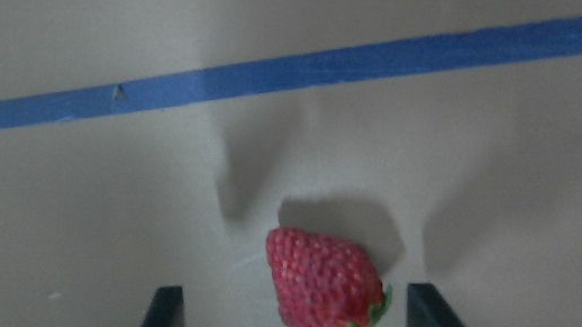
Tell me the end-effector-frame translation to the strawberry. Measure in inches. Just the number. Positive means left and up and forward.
-0.4, +0.4, -0.6
